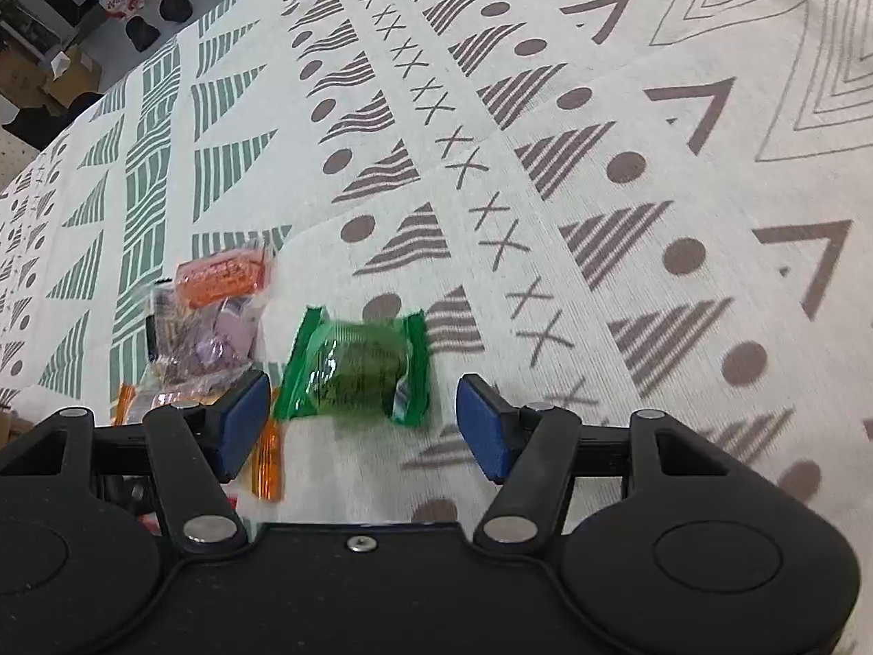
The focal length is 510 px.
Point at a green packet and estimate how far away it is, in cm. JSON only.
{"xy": [345, 368], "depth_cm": 17.5}
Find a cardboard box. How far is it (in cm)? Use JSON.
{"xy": [17, 77], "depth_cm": 170.7}
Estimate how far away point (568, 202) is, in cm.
19.5
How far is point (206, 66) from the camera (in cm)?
41.9
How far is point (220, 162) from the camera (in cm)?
33.2
